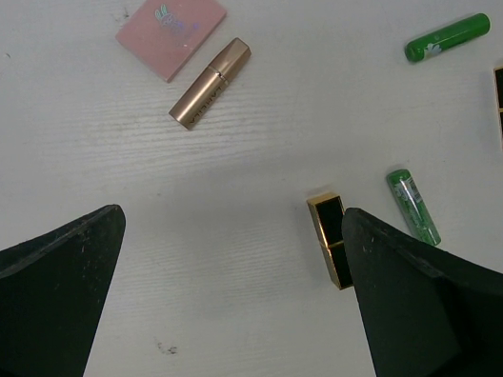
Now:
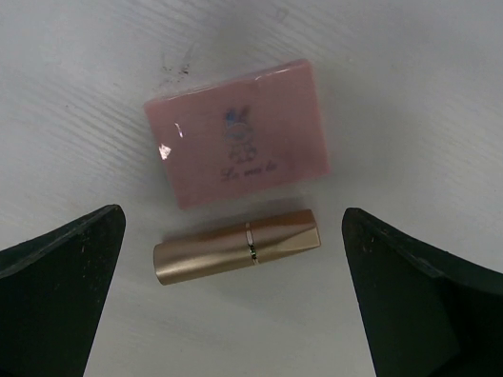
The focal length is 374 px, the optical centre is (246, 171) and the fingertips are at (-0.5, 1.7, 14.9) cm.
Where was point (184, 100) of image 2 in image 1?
[132, 22]
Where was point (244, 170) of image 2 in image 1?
[184, 36]
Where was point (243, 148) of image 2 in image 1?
[175, 25]
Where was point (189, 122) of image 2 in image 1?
[140, 30]
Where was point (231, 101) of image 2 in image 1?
[154, 7]
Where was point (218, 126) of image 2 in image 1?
[155, 22]
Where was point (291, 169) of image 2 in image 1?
[207, 22]
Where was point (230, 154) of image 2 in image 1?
[171, 32]
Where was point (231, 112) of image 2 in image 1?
[157, 11]
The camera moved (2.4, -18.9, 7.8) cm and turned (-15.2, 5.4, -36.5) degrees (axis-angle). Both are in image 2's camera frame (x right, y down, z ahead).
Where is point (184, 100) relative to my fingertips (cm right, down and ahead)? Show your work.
Same point in image 1: (132, 22)
Lens distortion: small
With the camera's turn undone = (132, 22) rotated by (15.2, -5.4, 36.5) degrees = (241, -172)
Disparity in y = -172 - 100 = -272 px
Pixels from centre = -172 - 171 = -343 px
Depth = (focal length × move down - pixels from centre × move ahead) / disparity = (374 × (-18.9) - (-343) × 7.8) / (-272) = (-7068.6 - (-2675.4)) / (-272) = -4393.2 / (-272) = 16.2 cm
Right of the camera = (x - centre x) × depth / focal length = (184 - 246) × 16.2 / 374 = -2.7 cm
Down from the camera = (y - centre y) × depth / focal length = (100 - 171) × 16.2 / 374 = -3.1 cm
From the fingertips = (right, down, depth) - fingertips = (-2.7, -3.1, 16.2) - (-0.5, 1.7, 14.9) = (-2.2, -4.8, 1.3) cm
Would closing now pinch that exact spot? no
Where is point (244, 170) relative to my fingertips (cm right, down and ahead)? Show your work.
Same point in image 1: (184, 36)
Lens distortion: small
With the camera's turn undone = (184, 36) rotated by (15.2, -5.4, 36.5) degrees = (280, -112)
Disparity in y = -112 - 170 = -282 px
Pixels from centre = -112 - 171 = -283 px
Depth = (focal length × move down - pixels from centre × move ahead) / disparity = (374 × (-18.9) - (-283) × 7.8) / (-282) = (-7068.6 - (-2207.4)) / (-282) = -4861.2 / (-282) = 17.2 cm
Right of the camera = (x - centre x) × depth / focal length = (244 - 246) × 17.2 / 374 = -0.1 cm
Down from the camera = (y - centre y) × depth / focal length = (170 - 171) × 17.2 / 374 = 0.0 cm
From the fingertips = (right, down, depth) - fingertips = (-0.1, 0.0, 17.2) - (-0.5, 1.7, 14.9) = (0.4, -1.7, 2.3) cm
Would closing now pinch that exact spot? no
